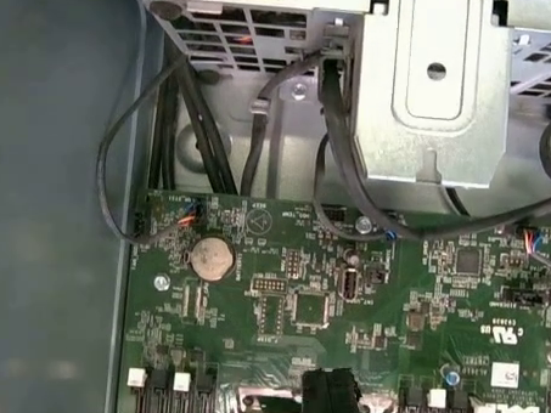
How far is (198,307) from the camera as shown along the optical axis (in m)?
0.235

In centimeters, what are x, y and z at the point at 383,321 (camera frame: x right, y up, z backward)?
(5.2, -5.5, -23.2)

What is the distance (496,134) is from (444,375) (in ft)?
0.433

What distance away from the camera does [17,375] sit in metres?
0.152

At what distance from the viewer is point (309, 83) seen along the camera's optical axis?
0.794ft

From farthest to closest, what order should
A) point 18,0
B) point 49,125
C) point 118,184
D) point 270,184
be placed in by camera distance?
point 270,184, point 118,184, point 49,125, point 18,0

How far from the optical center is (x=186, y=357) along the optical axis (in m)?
0.235

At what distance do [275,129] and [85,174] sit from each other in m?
0.099

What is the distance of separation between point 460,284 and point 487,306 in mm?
17

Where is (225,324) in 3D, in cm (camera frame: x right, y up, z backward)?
(-2.4, -5.7, -23.5)

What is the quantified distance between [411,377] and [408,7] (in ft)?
0.552

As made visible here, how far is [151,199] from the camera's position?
23.6cm

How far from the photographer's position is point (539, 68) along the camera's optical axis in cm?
18.9

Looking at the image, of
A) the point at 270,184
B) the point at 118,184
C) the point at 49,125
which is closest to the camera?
the point at 49,125

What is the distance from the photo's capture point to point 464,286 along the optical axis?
0.754ft

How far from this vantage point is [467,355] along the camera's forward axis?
230 millimetres

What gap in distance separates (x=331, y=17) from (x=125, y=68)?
0.331ft

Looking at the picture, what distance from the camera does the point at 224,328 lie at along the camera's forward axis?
23.5cm

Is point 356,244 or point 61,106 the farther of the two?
point 356,244

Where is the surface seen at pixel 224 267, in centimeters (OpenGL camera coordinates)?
(-2.4, -2.8, -22.8)

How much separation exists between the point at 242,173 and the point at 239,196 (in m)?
0.016

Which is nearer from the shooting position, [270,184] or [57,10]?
[57,10]

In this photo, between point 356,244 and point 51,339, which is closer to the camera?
point 51,339
